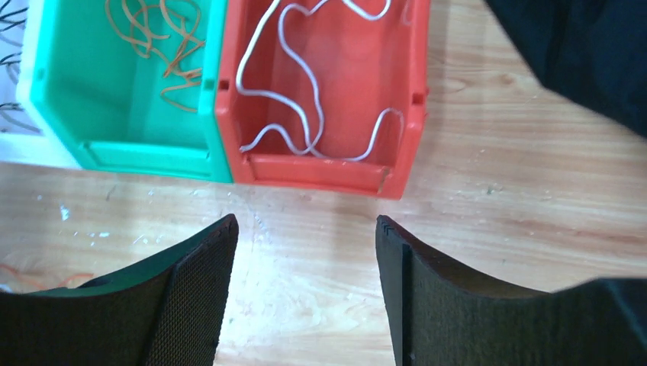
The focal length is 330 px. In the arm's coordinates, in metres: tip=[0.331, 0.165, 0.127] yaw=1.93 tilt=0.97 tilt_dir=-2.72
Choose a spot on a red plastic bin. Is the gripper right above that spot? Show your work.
Red plastic bin: pixel (365, 56)
Going straight down, the gripper lands at: (327, 220)
Offset right in the image ≈ 0.030 m
Offset up in the image ≈ 0.132 m
Image right, in the arm's axes = (cos(yaw), sin(yaw)) = (cos(1.93), sin(1.93)) = (-0.352, 0.936)
Image up, in the arm's axes = (-sin(yaw), cos(yaw)) = (-0.936, -0.352)
Move = offset right × image right + offset up × image up = 0.030 × (-0.352, 0.936) + 0.132 × (-0.936, -0.352) = (-0.134, -0.018) m
New position = tip + move = (0.331, 0.165) + (-0.134, -0.018) = (0.197, 0.147) m
Length of the move = √((-0.134)² + (-0.018)²) = 0.135 m
Lined up (within 0.02 m)? 0.135 ≥ 0.02, so no
